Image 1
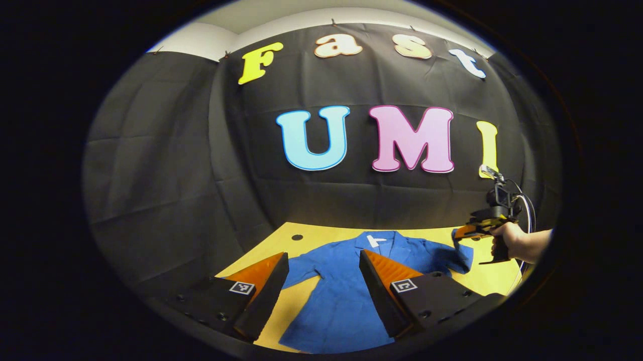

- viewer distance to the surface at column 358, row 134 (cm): 61.0
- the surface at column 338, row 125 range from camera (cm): 61.6
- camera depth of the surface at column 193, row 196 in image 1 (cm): 64.8
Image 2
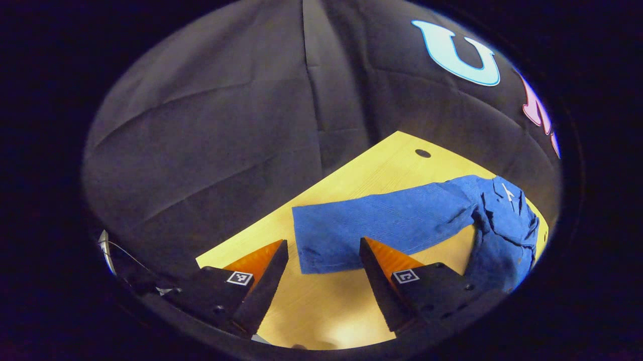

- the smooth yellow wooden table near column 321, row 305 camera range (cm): 15.2
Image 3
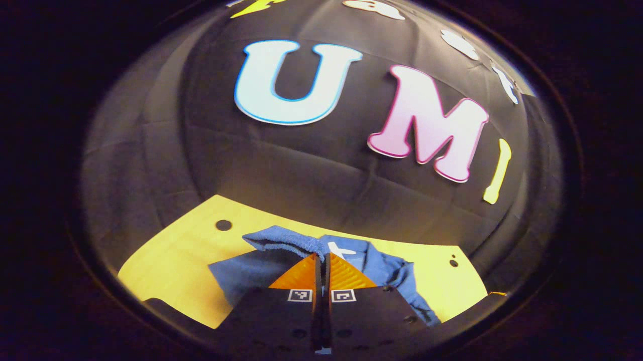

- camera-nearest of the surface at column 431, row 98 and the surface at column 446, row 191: surface at column 431, row 98
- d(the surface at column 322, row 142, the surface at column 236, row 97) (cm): 27.6
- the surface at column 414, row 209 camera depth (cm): 43.6
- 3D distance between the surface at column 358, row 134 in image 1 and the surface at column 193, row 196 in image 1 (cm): 88.0
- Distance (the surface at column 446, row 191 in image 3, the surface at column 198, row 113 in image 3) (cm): 83.2
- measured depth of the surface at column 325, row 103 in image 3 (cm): 32.2
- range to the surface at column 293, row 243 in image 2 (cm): 22.7
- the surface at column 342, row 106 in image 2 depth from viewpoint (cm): 57.9
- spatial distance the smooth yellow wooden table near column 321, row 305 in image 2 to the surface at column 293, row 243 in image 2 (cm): 11.5
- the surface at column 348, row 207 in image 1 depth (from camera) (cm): 74.9
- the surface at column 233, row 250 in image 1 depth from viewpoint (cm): 79.4
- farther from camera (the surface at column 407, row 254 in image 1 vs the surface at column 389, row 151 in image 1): surface at column 389, row 151 in image 1
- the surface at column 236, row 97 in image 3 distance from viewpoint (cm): 31.9
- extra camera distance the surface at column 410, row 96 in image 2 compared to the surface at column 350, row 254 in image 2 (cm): 21.1
